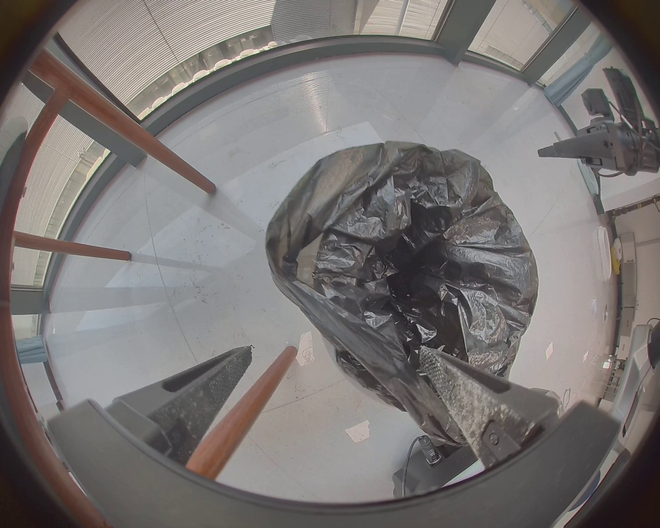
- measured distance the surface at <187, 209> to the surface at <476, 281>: 57.2 cm
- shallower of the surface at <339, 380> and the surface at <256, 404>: The surface at <256, 404>
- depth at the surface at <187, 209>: 36.8 cm
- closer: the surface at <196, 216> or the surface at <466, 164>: The surface at <466, 164>
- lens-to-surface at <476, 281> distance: 14.0 cm
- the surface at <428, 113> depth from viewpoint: 42.3 cm
